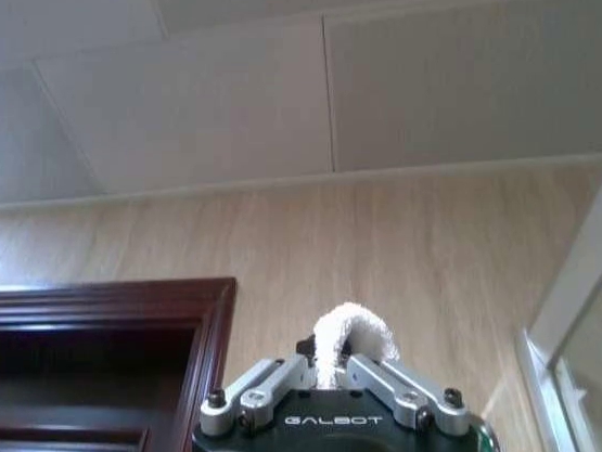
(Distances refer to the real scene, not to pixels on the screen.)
If I drew a straight line from pixel 594,38 to pixel 122,365, how long would it be? Answer: 1.040 metres
What's the z-distance of pixel 196,167 from the camera? Answer: 0.846 metres
Where along the depth axis is pixel 199,55, counting from the camera? Answer: 0.691 metres
I need to know which of pixel 594,38 and pixel 122,365 is farther from the camera. Answer: pixel 122,365
Next: pixel 419,339 or pixel 153,358, which is closer to the camera? Answer: pixel 419,339
